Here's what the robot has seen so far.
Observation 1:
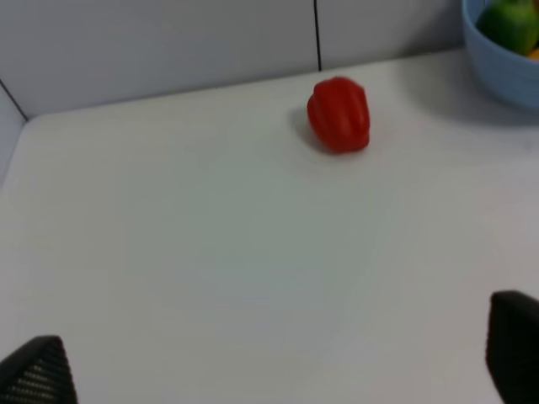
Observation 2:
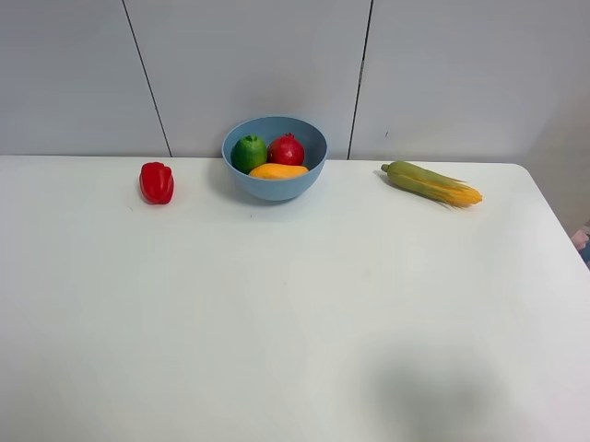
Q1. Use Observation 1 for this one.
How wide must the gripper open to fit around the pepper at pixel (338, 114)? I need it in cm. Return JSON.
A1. {"estimate_cm": 6.4}

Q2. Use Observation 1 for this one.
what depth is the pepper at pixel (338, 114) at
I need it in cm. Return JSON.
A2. {"estimate_cm": 53.6}

